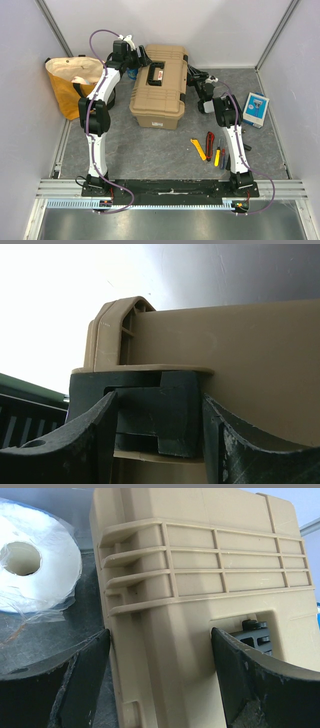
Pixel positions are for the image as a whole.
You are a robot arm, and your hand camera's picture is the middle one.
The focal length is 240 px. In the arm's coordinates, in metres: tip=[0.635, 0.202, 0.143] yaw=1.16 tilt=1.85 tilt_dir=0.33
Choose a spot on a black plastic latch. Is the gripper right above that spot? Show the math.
Black plastic latch: pixel (169, 424)
Where the gripper would land: (158, 398)
Gap right in the image: about -0.011 m, ignoring height (the point only appears right of the landing spot because of the viewpoint)
Gap up in the image: about 0.012 m, ignoring height (the point only appears below the landing spot because of the viewpoint)
Image right, in the arm's axes = (cos(yaw), sin(yaw)) = (cos(1.16), sin(1.16)) = (0.399, 0.917)
Image up, in the arm's axes = (-sin(yaw), cos(yaw)) = (-0.917, 0.399)
Move = gap right * image right + gap up * image up = -0.011 * (0.399, 0.917) + 0.012 * (-0.917, 0.399) = (-0.015, -0.005) m
Goal = tip + move = (0.635, 0.202) + (-0.015, -0.005) = (0.620, 0.197) m
Length of the move = sqrt((-0.015)^2 + (-0.005)^2) = 0.016 m
Lined up (within 0.02 m)? 0.016 < 0.02, so yes
